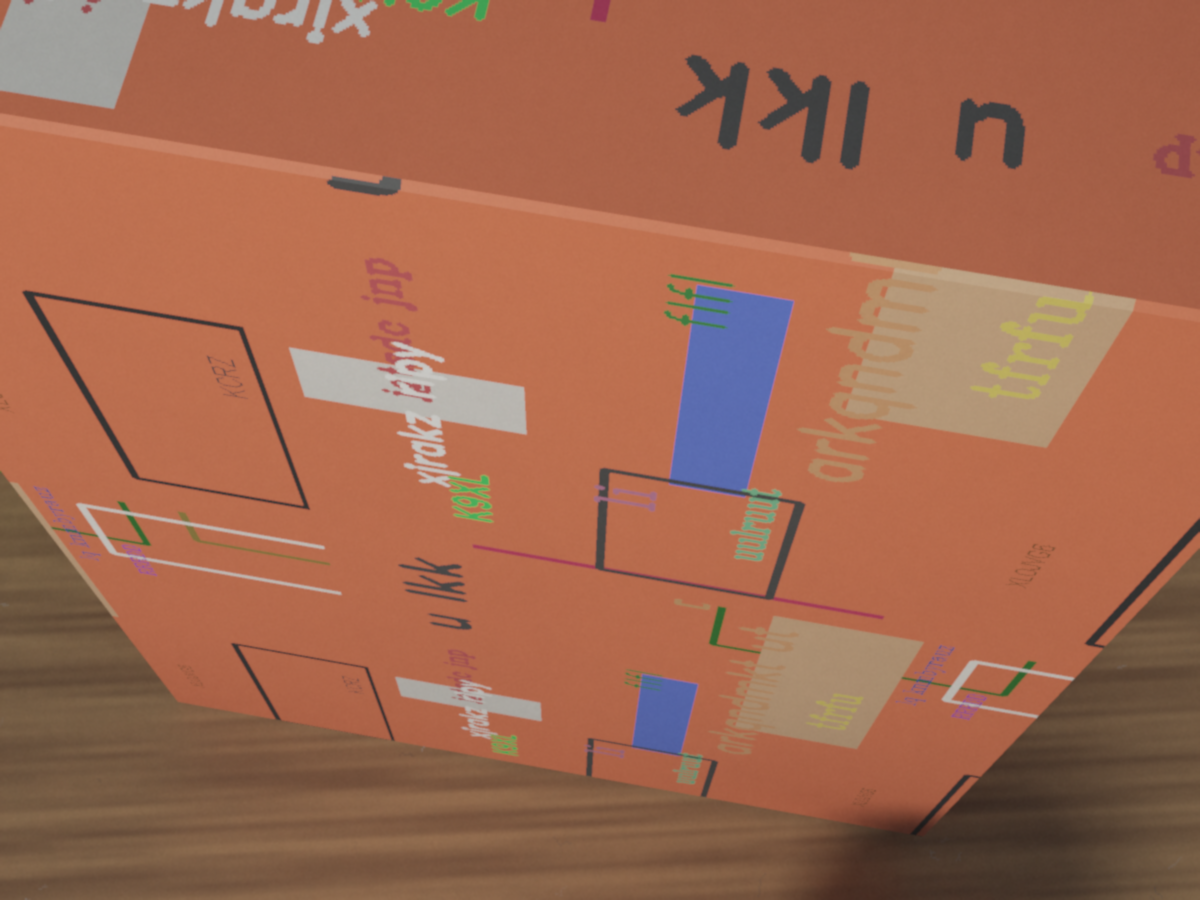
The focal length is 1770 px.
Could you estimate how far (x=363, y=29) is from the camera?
16.7 cm

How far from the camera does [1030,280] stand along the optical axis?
15.7cm

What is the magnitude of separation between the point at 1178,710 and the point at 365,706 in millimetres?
169

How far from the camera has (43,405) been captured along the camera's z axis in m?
0.226

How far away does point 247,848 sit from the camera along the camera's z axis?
14.02 inches

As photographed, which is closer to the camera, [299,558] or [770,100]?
[770,100]

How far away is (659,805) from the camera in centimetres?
36.1

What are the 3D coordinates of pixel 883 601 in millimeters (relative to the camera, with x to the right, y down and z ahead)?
(38, 20, 237)

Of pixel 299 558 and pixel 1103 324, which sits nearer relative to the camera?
pixel 1103 324

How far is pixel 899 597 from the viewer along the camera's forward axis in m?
0.234

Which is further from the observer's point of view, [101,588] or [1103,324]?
[101,588]

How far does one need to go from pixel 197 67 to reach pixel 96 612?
0.232 m

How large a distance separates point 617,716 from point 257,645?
65mm

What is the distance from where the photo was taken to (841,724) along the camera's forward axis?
294mm

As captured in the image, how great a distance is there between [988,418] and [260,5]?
0.273ft

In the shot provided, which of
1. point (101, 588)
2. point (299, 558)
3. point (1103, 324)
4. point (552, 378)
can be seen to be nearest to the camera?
point (1103, 324)

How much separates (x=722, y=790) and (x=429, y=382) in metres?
0.178

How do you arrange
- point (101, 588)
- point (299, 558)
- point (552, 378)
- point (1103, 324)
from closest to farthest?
point (1103, 324) → point (552, 378) → point (299, 558) → point (101, 588)

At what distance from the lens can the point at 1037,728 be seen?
14.52 inches

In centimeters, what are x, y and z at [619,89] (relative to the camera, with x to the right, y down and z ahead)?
(0.2, -3.4, 16.4)

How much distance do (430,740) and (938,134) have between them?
8.82 inches

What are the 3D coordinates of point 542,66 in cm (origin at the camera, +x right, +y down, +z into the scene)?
(-0.5, -3.6, 16.5)

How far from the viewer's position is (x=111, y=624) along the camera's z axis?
374 mm
